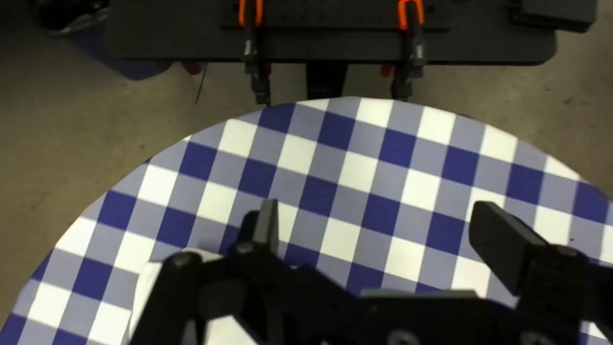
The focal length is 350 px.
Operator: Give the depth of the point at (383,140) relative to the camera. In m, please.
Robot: 0.462 metres
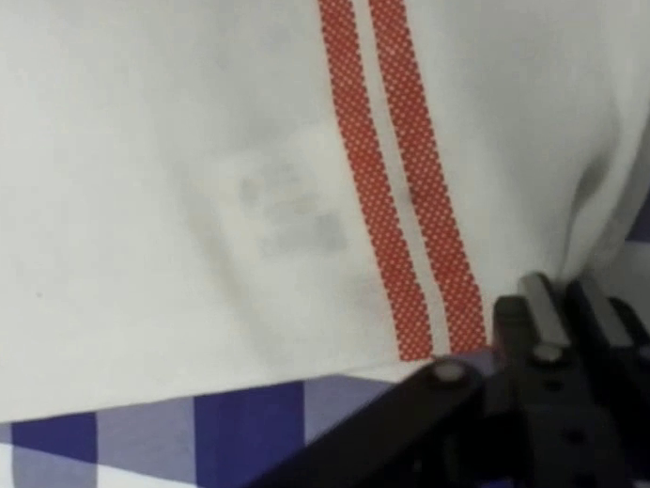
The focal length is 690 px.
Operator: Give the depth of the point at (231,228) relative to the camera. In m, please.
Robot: 0.209 metres
